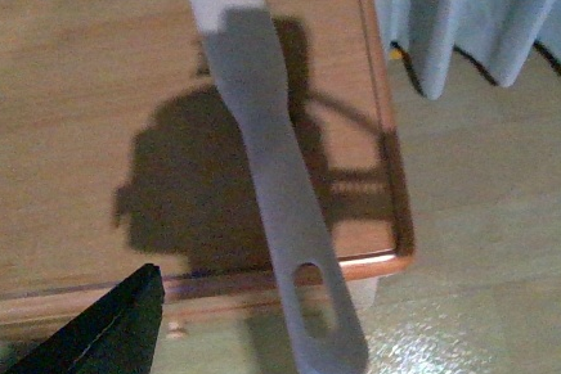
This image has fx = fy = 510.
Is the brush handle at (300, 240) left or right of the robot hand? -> I'd say left.
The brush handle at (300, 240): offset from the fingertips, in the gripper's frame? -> The gripper should go 1.8 centimetres left, 5.2 centimetres down and 8.0 centimetres forward.
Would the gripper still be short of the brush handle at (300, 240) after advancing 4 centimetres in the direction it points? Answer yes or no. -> yes
